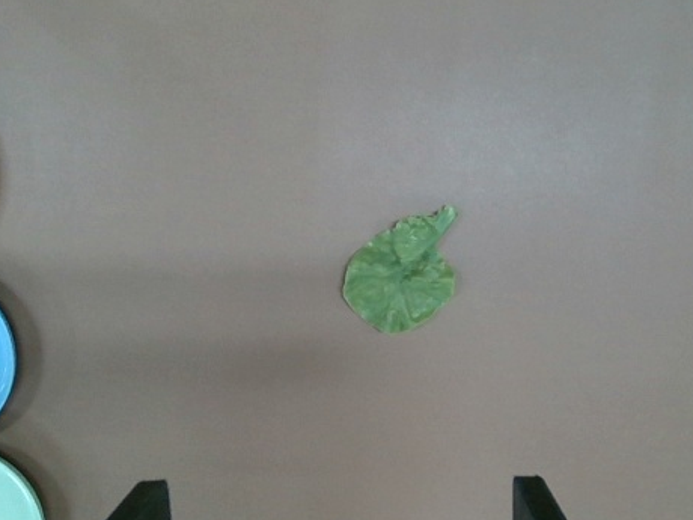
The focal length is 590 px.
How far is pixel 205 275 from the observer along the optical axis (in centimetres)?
63.6

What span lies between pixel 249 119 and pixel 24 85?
23.9cm

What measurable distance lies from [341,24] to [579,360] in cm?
43.1

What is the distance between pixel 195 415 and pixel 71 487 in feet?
0.566

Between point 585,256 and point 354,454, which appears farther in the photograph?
point 354,454

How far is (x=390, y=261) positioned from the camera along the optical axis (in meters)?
0.610

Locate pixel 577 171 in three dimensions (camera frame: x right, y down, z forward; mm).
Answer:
(239, -92, 590)

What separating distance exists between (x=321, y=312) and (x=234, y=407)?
0.480 feet

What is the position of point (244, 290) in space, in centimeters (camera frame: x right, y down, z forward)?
(-10.8, 3.3, 63.4)

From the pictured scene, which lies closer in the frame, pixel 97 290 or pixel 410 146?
pixel 410 146

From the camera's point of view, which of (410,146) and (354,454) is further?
(354,454)

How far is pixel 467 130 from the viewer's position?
59.5 cm

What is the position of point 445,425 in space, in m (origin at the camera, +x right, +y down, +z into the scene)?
(0.109, 0.183, 0.633)

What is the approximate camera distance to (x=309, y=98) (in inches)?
23.82

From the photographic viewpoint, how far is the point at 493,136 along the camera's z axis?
0.593 meters

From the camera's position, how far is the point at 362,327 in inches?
24.73

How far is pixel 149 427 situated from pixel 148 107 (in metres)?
0.349

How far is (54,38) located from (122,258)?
0.773 ft

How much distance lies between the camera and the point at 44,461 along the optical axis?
2.220 ft

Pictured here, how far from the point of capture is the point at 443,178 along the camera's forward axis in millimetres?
603

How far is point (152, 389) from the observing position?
0.656 meters
